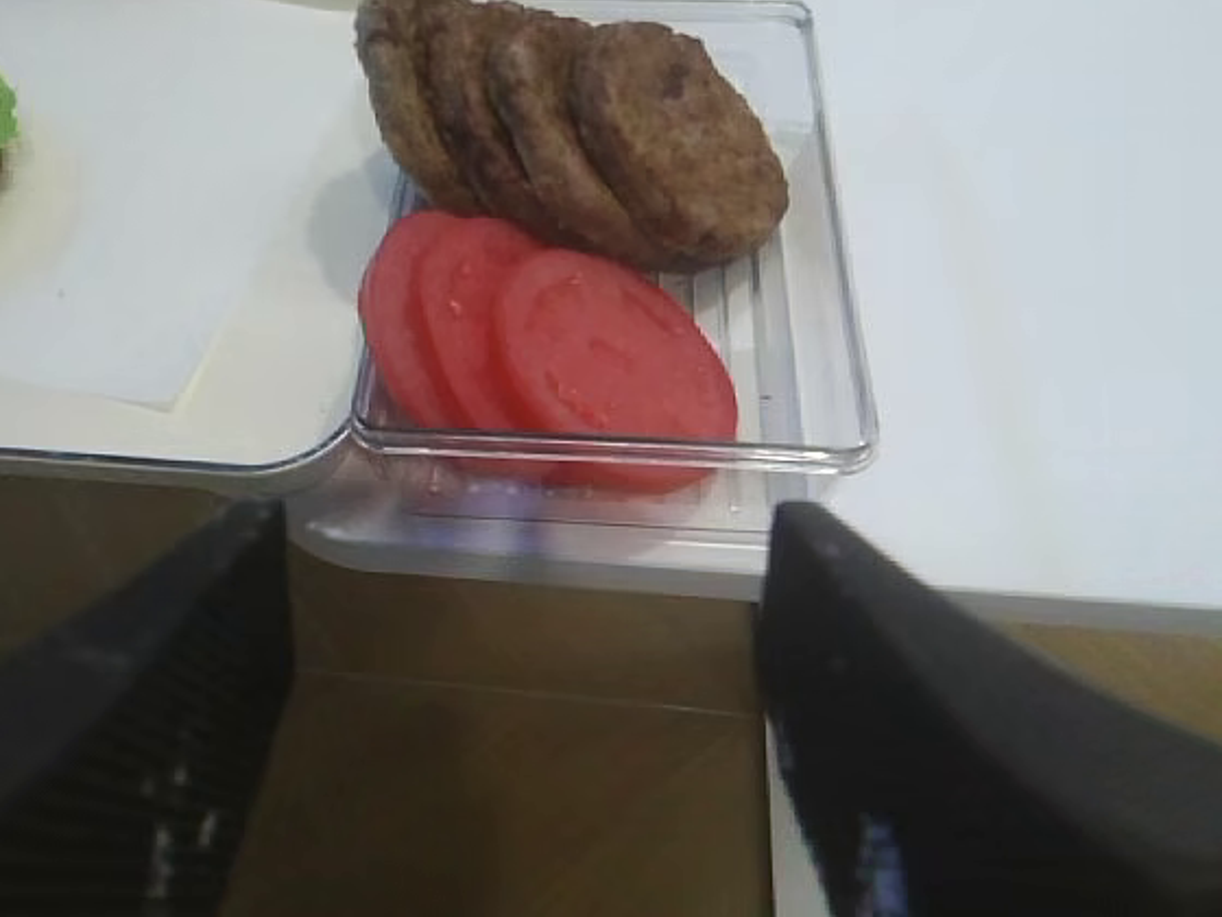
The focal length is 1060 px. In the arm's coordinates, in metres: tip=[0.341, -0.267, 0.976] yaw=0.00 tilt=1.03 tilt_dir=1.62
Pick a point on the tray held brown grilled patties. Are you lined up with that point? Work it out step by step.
Tray held brown grilled patties: pixel (561, 121)
Spot straight below the gripper: (583, 880)
Error right in the image ≈ 0.003 m
Error up in the image ≈ 0.200 m
Image right, in the arm's axes = (cos(yaw), sin(yaw)) = (cos(0.00), sin(0.00)) = (1.000, 0.000)
Image up, in the arm's axes = (-sin(yaw), cos(yaw)) = (0.000, 1.000)
Move = error right × image right + error up × image up = 0.003 × (1.000, 0.000) + 0.200 × (0.000, 1.000) = (0.003, 0.200) m
Target = tip + move = (0.341, -0.267) + (0.003, 0.200) = (0.344, -0.067) m
Length of the move = √(0.003² + 0.200²) = 0.200 m
Lined up (within 0.02 m)? 0.200 ≥ 0.02, so no
